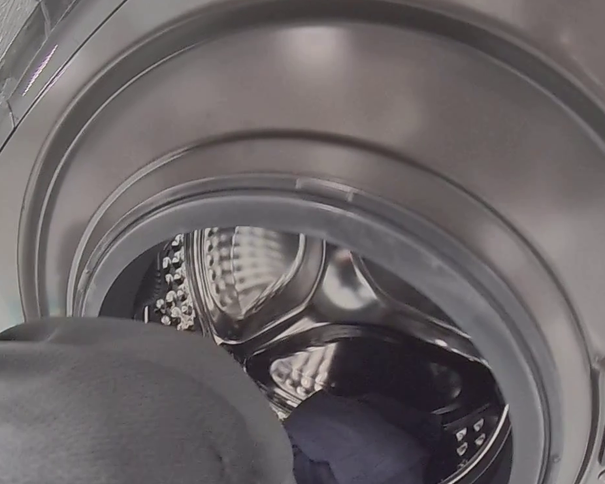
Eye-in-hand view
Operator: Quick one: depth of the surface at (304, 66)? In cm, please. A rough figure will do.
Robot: 12 cm.
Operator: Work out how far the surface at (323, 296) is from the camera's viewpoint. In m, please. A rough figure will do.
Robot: 0.46 m.
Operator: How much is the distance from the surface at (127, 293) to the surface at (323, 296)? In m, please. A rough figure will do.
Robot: 0.29 m.
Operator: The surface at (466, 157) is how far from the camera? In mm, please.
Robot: 119 mm.
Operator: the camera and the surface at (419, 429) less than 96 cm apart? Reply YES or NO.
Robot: YES.
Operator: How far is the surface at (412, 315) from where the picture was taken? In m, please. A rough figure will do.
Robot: 0.43 m.
